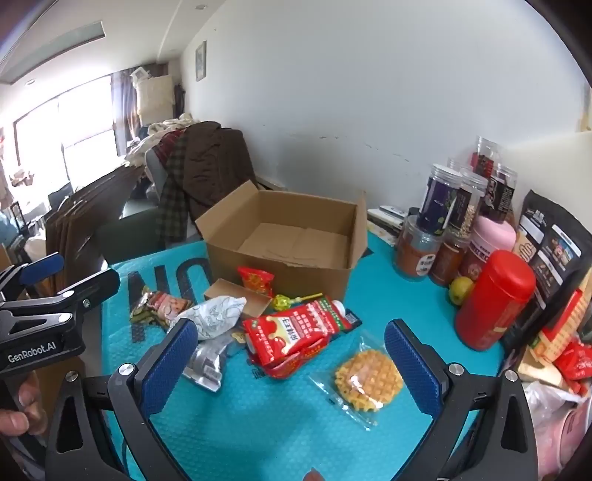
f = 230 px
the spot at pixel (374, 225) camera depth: 58.6 cm
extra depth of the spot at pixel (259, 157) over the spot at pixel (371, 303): 78.1 cm
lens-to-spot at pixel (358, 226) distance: 37.8 cm
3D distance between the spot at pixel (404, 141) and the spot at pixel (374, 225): 24.9 cm
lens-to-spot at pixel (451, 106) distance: 35.0 cm
